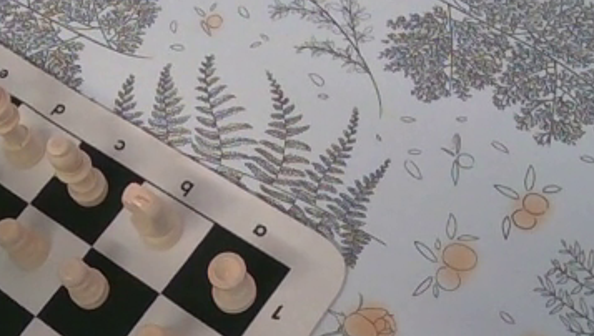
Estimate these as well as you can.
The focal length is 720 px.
Could you estimate how far the spot at pixel <557, 198> is from the camera, in cm? Roughly is fine. Leave out the unit.
30
Could you estimate how far the spot at pixel <484, 295> is from the camera, in cm? Roughly is fine. Leave out the unit.
28
Could you estimate how far the spot at pixel <105, 172> is from the camera, in cm? Roughly is fine. Leave out the unit.
31
Could you estimate how far the spot at pixel <207, 113> is from the camera, in cm? Roughly is fine. Leave out the unit.
32
Could you estimate how far the spot at pixel <510, 253> is from the camera, in cm? Roughly is fine. Leave out the unit.
29
Could you estimate how far the spot at pixel <268, 36> is from the camera, in cm? Roughly is fine. Leave out the unit.
34
Depth to the spot at pixel <402, 179>, please. Use cm. Roughly is fine. Leave out the unit.
30
How much is the distance from the spot at pixel <557, 198> to the spot at pixel <105, 172>, in cm? Roughly is fine. Leave out the unit.
18
